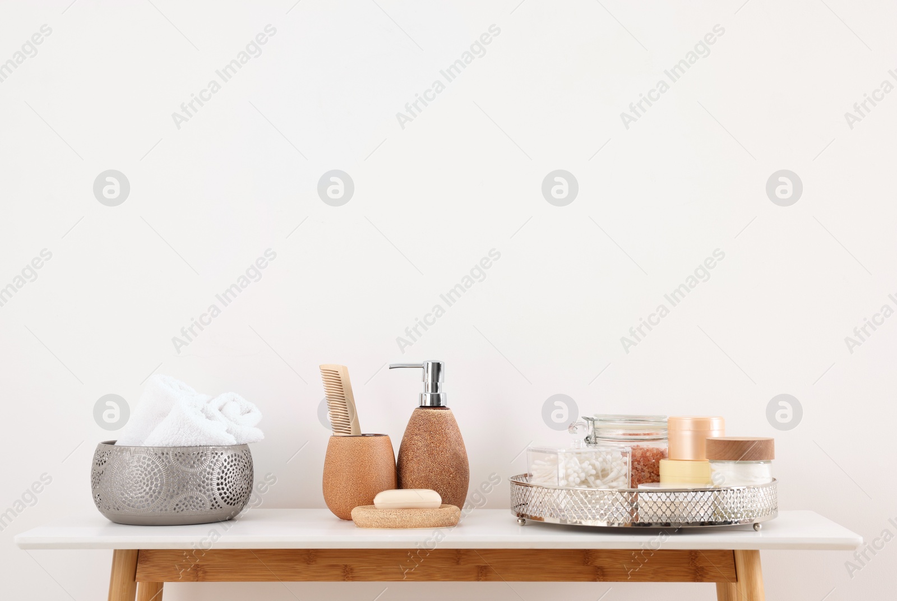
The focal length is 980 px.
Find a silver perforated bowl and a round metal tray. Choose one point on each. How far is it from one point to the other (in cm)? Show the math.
Silver perforated bowl: at (170, 484), depth ≈ 114.4 cm
Round metal tray: at (643, 504), depth ≈ 108.8 cm
Gap across the image ≈ 53.9 cm
Depth gap = 114.4 - 108.8 = 5.6 cm
Distance = √(gap across the image² + depth gap²) = √(53.9² + 5.6²) = 54.2 cm
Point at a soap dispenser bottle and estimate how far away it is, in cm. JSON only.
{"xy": [434, 442], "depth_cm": 123.0}
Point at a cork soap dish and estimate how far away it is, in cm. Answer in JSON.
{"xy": [406, 518], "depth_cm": 112.7}
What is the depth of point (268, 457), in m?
1.358
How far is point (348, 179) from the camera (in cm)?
139.5
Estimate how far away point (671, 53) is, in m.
1.401
